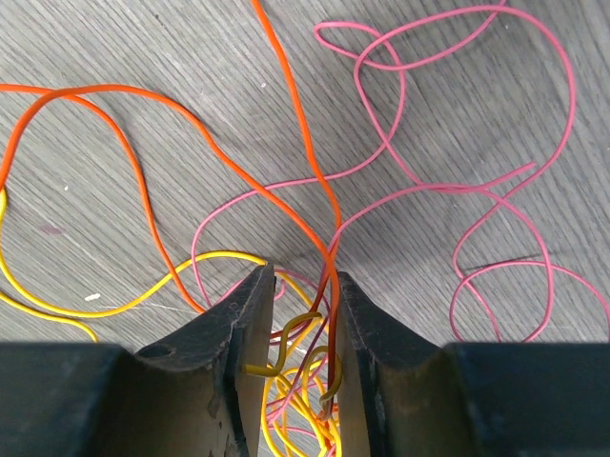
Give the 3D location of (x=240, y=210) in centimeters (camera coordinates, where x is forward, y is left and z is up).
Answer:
(15.1, 2.4, 0.6)

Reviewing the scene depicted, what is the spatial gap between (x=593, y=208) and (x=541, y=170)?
0.97 inches

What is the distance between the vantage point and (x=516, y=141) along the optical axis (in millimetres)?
129

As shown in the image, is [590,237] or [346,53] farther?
[590,237]

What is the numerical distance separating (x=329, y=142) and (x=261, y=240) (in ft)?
0.154

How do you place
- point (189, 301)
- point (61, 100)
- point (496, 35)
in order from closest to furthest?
point (496, 35)
point (61, 100)
point (189, 301)

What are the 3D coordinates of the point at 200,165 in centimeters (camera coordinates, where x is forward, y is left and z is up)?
(14.2, 3.6, 2.2)

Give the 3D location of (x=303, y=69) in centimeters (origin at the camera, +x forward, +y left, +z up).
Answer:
(12.3, 0.0, 4.8)

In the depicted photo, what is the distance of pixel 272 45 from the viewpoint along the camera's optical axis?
0.393ft

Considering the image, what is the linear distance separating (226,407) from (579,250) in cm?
14.0

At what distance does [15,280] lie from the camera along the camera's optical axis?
17.9 cm

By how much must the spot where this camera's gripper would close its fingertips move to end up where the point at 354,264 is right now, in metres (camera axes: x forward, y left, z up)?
(0.010, -0.021, 0.004)

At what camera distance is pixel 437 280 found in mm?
161

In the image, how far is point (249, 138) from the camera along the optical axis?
13.6cm

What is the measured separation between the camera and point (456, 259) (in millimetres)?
155

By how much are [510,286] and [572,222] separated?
0.108 ft

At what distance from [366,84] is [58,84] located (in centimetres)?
9.7

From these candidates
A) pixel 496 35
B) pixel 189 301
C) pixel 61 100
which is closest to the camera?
pixel 496 35

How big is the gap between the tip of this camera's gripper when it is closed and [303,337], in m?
0.036

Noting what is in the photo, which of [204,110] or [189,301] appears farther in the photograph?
[189,301]

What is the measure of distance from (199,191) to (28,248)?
0.083 meters

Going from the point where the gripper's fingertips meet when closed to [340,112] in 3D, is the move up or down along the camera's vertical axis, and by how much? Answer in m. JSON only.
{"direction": "up", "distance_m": 0.053}

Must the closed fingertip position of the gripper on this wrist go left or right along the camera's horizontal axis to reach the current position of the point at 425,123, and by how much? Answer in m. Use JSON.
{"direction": "right", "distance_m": 0.039}

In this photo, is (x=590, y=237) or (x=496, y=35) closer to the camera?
(x=496, y=35)

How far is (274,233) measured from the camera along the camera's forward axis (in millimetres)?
155

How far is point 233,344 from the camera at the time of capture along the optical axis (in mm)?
80

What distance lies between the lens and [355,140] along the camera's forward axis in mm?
133
